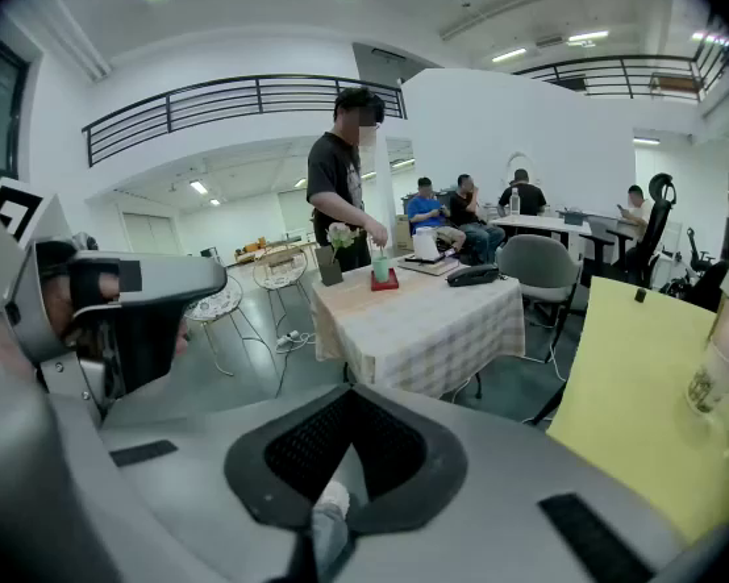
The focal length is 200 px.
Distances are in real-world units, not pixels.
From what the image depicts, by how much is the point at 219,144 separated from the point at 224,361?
9.532 ft

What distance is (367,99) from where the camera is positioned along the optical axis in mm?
672

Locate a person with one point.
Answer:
(338, 191)

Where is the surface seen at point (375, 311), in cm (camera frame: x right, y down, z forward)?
(3.3, 5.8, 58.0)

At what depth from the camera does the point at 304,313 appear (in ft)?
7.056

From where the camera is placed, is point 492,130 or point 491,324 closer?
point 491,324

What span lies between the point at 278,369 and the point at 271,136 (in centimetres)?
325.9

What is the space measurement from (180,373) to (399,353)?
2097 millimetres

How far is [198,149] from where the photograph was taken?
1861 mm

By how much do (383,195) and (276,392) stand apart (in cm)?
376.5

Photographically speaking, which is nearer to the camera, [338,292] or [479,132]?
[338,292]

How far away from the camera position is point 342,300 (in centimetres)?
67.9

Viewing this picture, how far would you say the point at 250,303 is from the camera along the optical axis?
266.0cm

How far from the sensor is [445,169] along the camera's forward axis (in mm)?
3326

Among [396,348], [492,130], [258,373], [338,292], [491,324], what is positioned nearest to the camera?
[396,348]

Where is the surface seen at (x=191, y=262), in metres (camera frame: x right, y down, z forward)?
(-0.108, -0.017, 0.098)

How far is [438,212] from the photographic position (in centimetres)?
242.4

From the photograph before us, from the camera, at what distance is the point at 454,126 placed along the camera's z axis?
279.6 cm
